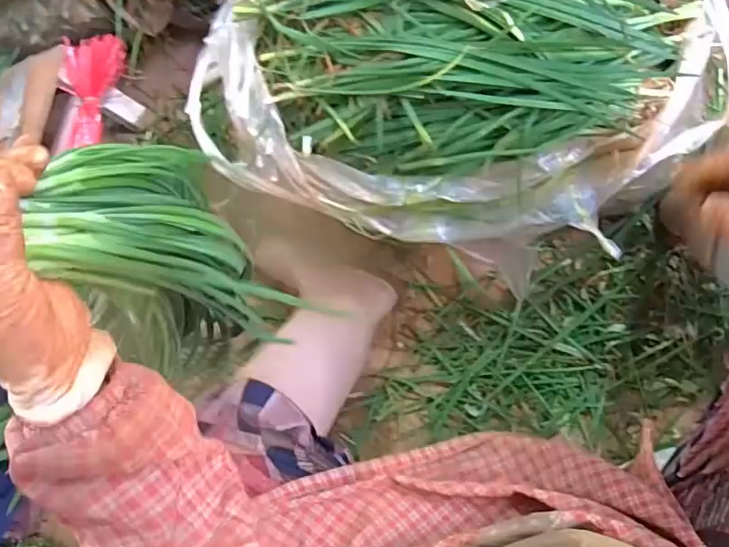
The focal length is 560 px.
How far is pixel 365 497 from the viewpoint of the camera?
0.463m

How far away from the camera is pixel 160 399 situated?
25.5 centimetres

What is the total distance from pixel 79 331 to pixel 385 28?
1.511ft

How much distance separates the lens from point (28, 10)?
2.997 feet

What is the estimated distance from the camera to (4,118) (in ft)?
2.895

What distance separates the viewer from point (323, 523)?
450 mm

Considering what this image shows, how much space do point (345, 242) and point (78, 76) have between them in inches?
23.43

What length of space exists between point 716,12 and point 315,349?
25.30 inches

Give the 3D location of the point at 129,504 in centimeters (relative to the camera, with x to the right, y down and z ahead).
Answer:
(-11.1, 10.7, 23.0)

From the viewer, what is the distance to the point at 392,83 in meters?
0.537

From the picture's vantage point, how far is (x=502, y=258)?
2.405 ft

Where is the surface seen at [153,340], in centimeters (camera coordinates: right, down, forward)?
(-18.7, 5.7, 46.8)

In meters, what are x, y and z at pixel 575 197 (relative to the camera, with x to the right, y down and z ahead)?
(0.222, -0.082, 0.559)

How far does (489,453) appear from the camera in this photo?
1.638ft

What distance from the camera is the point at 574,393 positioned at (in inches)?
29.58
